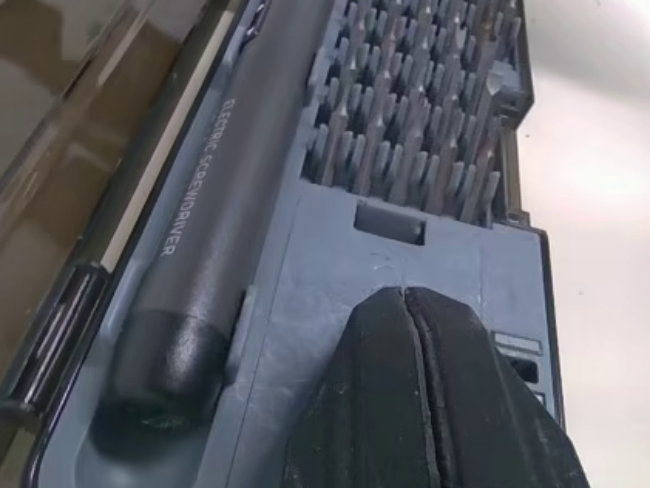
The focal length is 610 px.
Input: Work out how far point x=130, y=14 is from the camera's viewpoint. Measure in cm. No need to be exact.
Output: 17 cm.
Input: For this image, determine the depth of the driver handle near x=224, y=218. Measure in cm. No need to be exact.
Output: 10 cm.
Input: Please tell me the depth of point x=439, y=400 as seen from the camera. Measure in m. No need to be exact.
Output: 0.06 m.
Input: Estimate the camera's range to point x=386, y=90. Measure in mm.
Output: 134 mm.
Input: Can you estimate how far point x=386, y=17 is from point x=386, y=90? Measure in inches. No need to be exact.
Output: 1 in.
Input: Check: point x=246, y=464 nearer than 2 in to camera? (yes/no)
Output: No.
